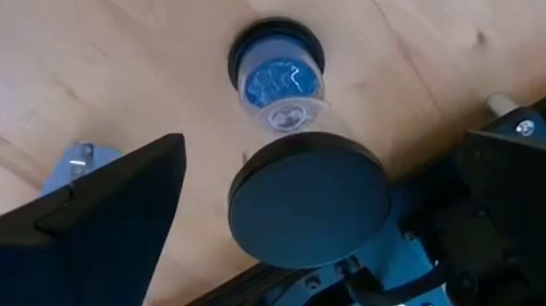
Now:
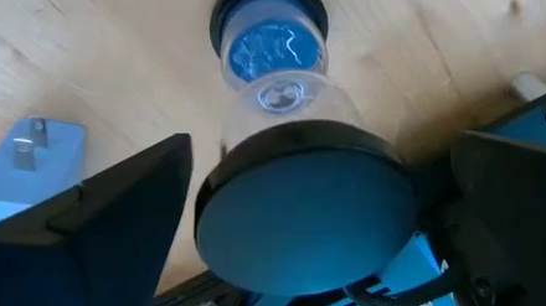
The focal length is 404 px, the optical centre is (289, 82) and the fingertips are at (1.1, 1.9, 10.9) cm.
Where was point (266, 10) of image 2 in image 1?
[273, 50]
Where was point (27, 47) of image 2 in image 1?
[79, 86]
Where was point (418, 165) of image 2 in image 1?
[408, 178]
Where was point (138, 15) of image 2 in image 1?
[168, 57]
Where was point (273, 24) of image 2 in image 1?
[280, 61]
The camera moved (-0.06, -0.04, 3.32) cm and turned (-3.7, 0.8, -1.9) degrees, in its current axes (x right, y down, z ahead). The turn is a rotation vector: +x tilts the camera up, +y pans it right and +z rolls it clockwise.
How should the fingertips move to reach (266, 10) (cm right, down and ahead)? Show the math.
Same point in image 1: (273, 50)
Lens distortion: small
Corrected for the turn = (273, 50) rotated by (3.7, -0.8, 1.9) degrees = (269, 23)
Disparity in y = 23 - 10 = 13 px
Pixels from centre = 23 - 82 = -59 px
Depth = (focal length * move down - pixels from centre * move ahead) / disparity = (404 * (-0.04) - (-59) * 3.32) / 13 = (-16.16 - (-195.88)) / 13 = 179.72 / 13 = 13.8 cm
Right of the camera = (x - centre x) * depth / focal length = (266 - 289) * 13.8 / 404 = -0.8 cm
Down from the camera = (y - centre y) * depth / focal length = (10 - 82) * 13.8 / 404 = -2.5 cm
From the fingertips = (right, down, depth) - fingertips = (-0.8, -2.5, 13.8) - (1.1, 1.9, 10.9) = (-1.9, -4.4, 2.9) cm
Between the fingers? no
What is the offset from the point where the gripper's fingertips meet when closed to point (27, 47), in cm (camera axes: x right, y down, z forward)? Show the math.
Same point in image 1: (79, 86)
Lens distortion: small
Corrected for the turn = (79, 86) rotated by (3.7, -0.8, 1.9) degrees = (72, 53)
Disparity in x = 72 - 27 = 45 px
Pixels from centre = 72 - 289 = -217 px
Depth = (focal length * move right - pixels from centre * move ahead) / disparity = (404 * (-0.06) - (-217) * 3.32) / 45 = (-24.24 - (-720.44)) / 45 = 696.2 / 45 = 15.5 cm
Right of the camera = (x - centre x) * depth / focal length = (27 - 289) * 15.5 / 404 = -10.1 cm
Down from the camera = (y - centre y) * depth / focal length = (47 - 82) * 15.5 / 404 = -1.3 cm
From the fingertips = (right, down, depth) - fingertips = (-10.1, -1.3, 15.5) - (1.1, 1.9, 10.9) = (-11.2, -3.2, 4.6) cm
Between the fingers? no
